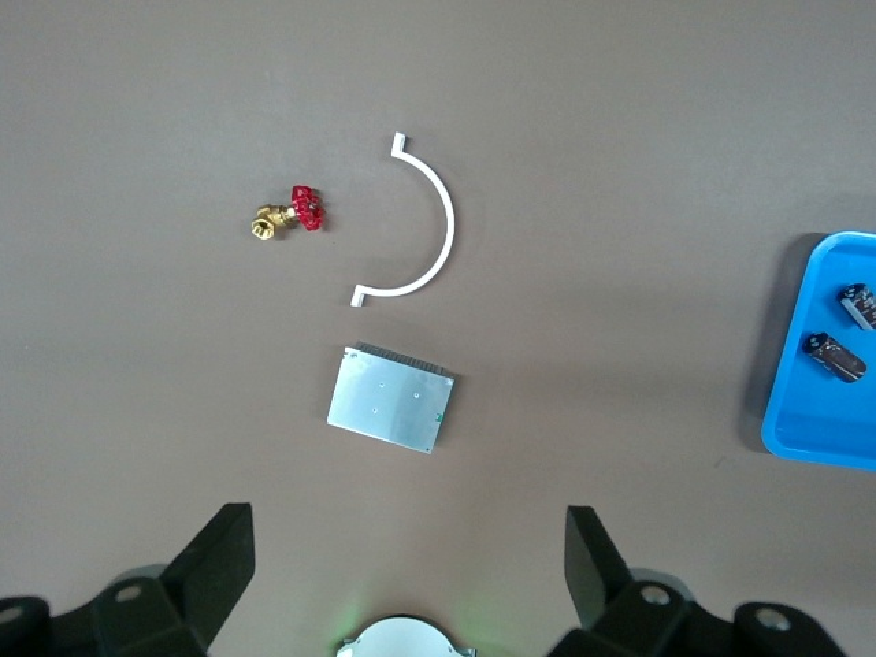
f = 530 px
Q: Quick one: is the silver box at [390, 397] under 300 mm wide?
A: Yes
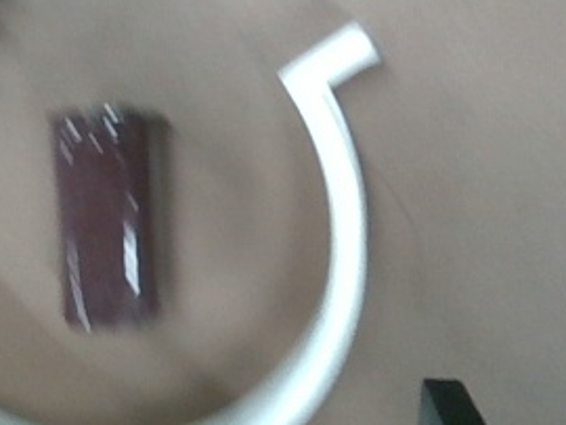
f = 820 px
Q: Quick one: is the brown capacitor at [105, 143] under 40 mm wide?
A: Yes
